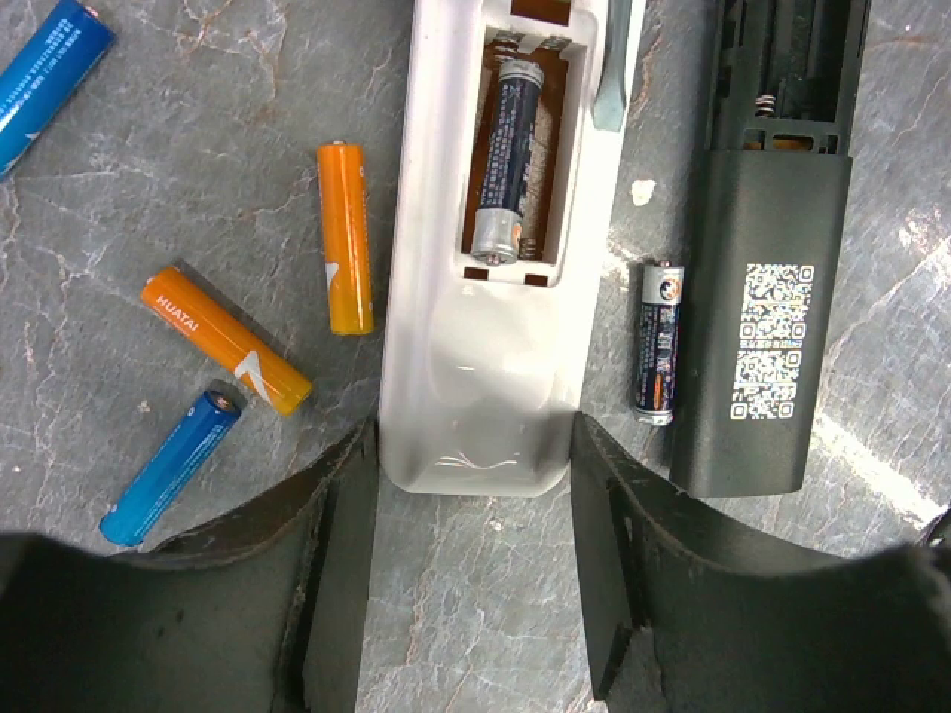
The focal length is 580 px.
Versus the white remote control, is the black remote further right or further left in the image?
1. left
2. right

2. right

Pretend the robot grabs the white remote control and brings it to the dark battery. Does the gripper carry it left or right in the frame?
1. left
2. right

2. right

